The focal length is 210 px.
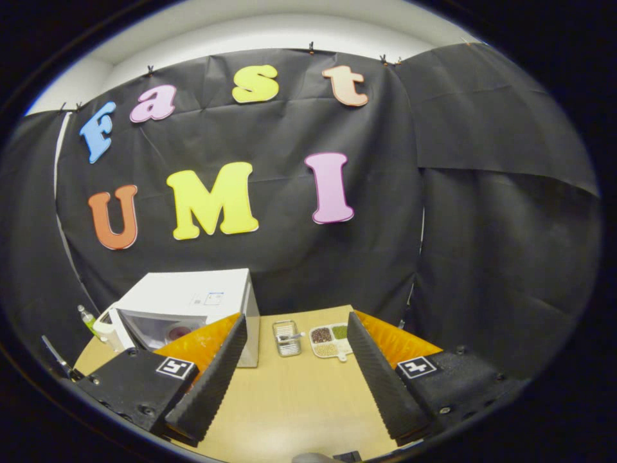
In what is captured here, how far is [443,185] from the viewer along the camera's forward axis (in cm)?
72.2

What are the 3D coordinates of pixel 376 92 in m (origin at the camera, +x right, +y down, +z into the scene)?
(0.331, -0.723, 0.704)

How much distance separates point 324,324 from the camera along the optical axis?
0.69 meters

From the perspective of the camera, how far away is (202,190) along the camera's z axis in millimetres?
706

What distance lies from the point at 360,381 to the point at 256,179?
840mm

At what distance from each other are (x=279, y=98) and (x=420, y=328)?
57.07 inches

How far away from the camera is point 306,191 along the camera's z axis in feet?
2.56

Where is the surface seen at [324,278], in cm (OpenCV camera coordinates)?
(7.5, 23.2, 88.6)

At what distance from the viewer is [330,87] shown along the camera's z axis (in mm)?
686

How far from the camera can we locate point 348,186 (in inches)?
31.46

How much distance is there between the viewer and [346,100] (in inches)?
27.96

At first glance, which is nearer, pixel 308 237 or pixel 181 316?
pixel 181 316

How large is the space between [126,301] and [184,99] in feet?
2.95

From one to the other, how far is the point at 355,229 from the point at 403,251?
0.29 m

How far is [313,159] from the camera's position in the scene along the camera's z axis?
0.76 m

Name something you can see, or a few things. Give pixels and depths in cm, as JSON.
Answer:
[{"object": "microwave", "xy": [191, 299], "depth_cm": 47.6}]

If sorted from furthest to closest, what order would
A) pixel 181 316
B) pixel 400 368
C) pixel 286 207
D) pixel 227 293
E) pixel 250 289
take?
pixel 286 207, pixel 250 289, pixel 227 293, pixel 181 316, pixel 400 368

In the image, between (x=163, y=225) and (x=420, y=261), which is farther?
(x=420, y=261)
